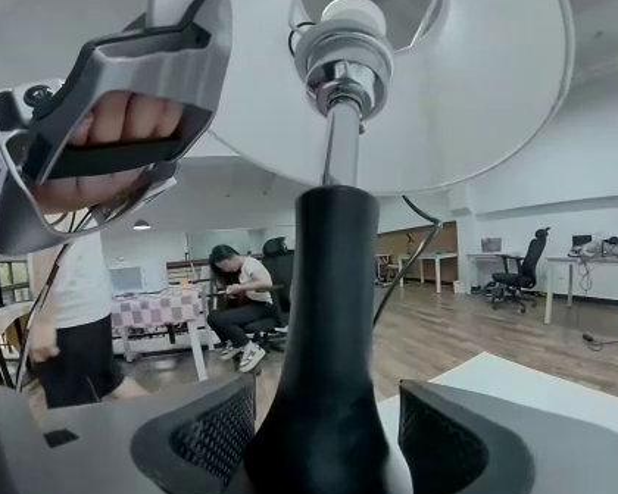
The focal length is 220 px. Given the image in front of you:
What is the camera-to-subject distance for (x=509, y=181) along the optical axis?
2879 mm

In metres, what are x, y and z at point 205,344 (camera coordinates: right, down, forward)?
(-1.176, 1.067, 2.242)

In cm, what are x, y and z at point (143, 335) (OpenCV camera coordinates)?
(-209.7, 105.9, 233.4)

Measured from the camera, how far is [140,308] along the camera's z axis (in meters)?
1.226

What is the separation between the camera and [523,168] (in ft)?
8.596

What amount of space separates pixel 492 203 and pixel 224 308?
4.407 m

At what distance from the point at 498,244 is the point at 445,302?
4.758 feet

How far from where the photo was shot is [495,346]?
59.07 inches

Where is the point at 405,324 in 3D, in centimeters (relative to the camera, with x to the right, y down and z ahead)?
(119.5, 94.9, 250.8)

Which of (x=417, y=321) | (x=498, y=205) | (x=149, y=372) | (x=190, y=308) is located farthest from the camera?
(x=498, y=205)

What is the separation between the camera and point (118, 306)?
118.2cm

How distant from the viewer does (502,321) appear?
77.09 inches

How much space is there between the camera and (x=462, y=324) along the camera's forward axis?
7.075ft

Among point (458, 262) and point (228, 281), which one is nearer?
point (228, 281)

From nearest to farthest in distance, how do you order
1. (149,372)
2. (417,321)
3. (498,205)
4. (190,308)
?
1. (190,308)
2. (149,372)
3. (417,321)
4. (498,205)

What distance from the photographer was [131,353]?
1.909 meters

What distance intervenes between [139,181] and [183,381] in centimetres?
201.1

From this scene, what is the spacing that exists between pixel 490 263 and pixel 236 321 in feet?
13.400

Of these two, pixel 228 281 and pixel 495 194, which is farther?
pixel 495 194

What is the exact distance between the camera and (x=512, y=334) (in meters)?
1.594

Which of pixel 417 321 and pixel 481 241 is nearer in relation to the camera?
pixel 417 321

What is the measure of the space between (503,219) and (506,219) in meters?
0.061

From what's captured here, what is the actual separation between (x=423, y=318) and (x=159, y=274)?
2943 millimetres
